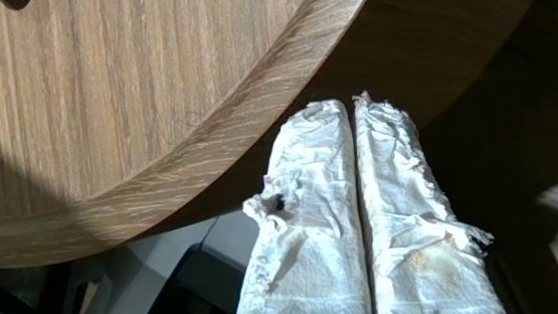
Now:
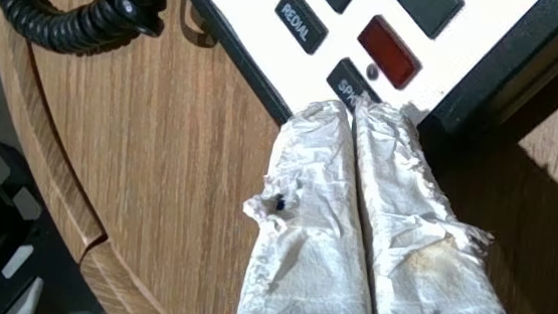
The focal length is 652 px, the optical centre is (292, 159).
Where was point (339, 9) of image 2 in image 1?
out of view
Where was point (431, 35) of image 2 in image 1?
out of view
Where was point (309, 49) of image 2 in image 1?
out of view
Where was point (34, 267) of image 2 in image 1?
out of view
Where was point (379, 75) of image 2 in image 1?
out of view
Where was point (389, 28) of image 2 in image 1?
out of view
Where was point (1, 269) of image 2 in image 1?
out of view
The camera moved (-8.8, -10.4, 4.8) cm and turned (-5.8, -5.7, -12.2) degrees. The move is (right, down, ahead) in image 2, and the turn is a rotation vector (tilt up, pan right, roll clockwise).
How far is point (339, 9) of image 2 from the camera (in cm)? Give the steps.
Match in image 1: out of view, so can't triangulate
Depth by eye ≈ 13.9 cm
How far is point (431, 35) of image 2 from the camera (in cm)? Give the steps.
Match in image 1: out of view, so can't triangulate
Depth by eye ≈ 12.4 cm
